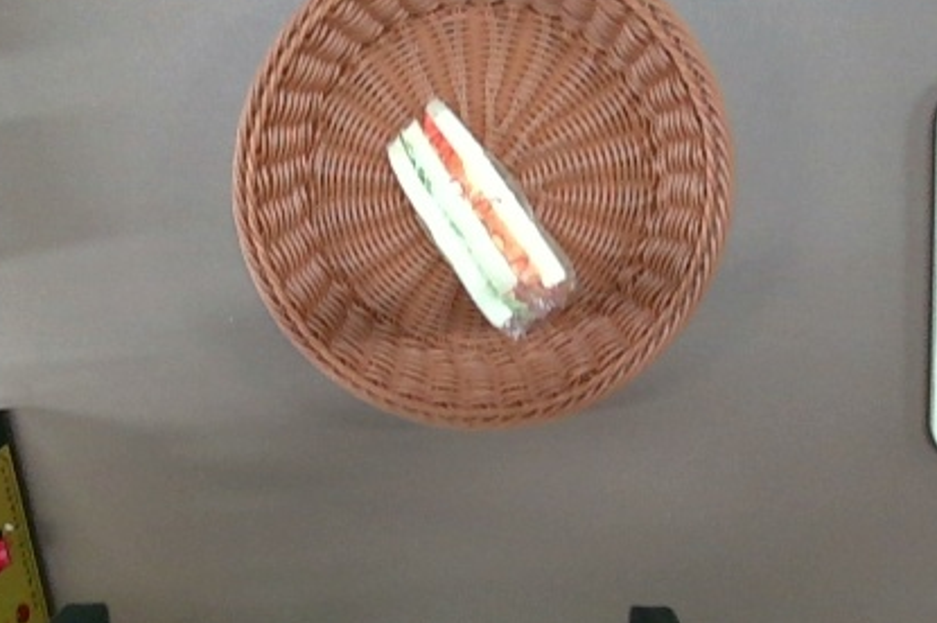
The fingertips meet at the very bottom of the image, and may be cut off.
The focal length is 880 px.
Input: What forward distance along the gripper's pointing direction separates the fingertips from the reddish-brown wicker basket at <558, 55> (cm)? A rough figure will do.
Output: 40 cm
Input: Before approaching the reddish-brown wicker basket at <558, 55>, how far must I move horizontally and vertically to be lined up (cm)? A rough figure will do.
Output: 8 cm right and 16 cm up
